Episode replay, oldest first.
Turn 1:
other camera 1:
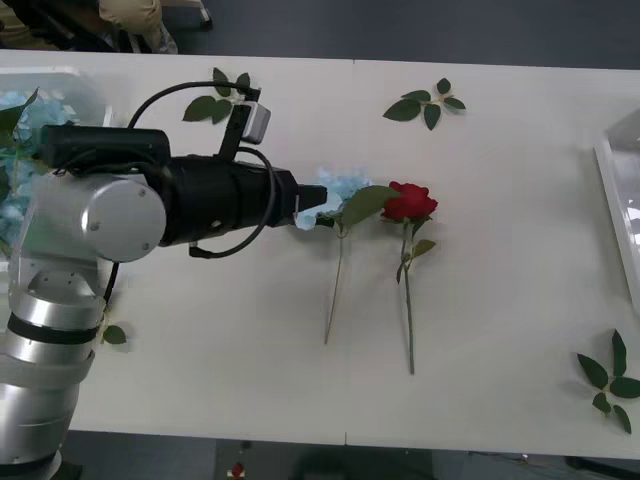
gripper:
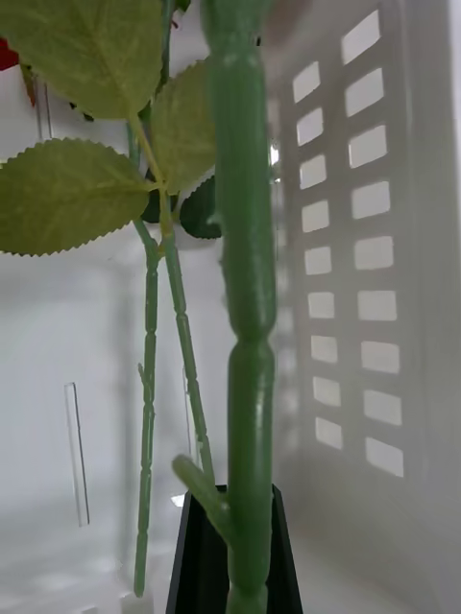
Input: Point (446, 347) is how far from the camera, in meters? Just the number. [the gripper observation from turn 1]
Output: 0.151
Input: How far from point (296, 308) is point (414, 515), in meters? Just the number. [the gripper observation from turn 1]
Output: 0.120
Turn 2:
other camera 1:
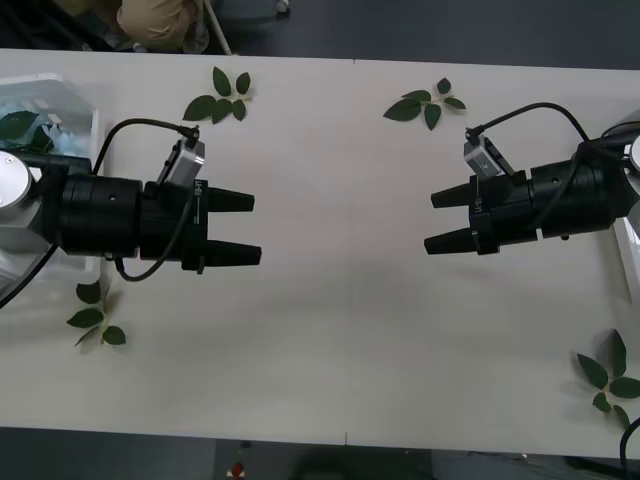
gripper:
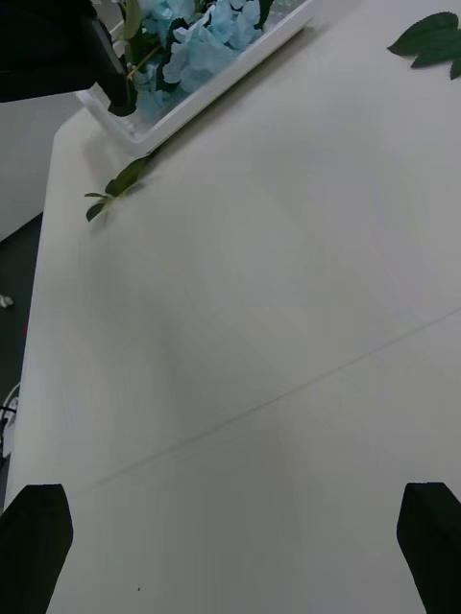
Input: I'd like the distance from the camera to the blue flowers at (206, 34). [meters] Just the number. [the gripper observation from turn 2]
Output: 0.488
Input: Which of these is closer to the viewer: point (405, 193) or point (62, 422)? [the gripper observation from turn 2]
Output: point (405, 193)
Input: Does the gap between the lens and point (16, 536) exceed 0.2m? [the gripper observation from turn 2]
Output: no
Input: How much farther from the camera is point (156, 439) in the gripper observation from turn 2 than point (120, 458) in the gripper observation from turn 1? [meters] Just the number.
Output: 0.114
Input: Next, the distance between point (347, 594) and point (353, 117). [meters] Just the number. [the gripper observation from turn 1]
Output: 0.231
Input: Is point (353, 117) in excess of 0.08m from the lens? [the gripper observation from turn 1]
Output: yes
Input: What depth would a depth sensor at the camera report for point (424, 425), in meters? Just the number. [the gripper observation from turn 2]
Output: 0.224
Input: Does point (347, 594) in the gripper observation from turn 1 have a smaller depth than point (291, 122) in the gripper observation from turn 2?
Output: yes
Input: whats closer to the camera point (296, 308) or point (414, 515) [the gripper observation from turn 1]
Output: point (414, 515)
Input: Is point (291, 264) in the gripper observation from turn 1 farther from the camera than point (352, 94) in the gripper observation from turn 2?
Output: no
